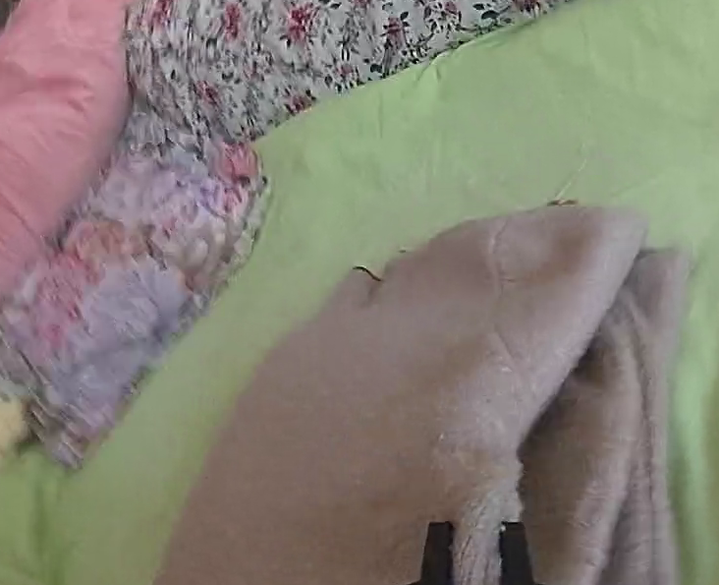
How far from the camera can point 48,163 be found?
694mm

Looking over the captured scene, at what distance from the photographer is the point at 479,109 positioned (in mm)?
542

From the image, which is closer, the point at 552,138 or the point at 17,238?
the point at 552,138

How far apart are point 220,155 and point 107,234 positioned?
177 mm

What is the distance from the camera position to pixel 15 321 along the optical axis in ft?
2.136

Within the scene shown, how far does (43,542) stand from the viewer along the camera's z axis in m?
0.527

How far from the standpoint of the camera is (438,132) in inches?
22.87

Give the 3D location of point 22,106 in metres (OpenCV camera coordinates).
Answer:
(-0.452, -0.258, 0.695)

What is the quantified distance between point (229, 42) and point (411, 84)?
23.8 cm

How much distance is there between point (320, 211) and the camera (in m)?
0.650

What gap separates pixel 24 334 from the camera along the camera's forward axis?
0.647 metres

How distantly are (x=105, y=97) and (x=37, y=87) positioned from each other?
10.2cm

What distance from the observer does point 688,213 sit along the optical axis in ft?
1.003

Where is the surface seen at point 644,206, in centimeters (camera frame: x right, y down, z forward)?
(16.8, -5.6, 33.6)

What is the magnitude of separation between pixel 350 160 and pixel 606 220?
0.412m

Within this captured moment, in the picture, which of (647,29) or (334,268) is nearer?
(647,29)

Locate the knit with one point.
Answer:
[438,365]
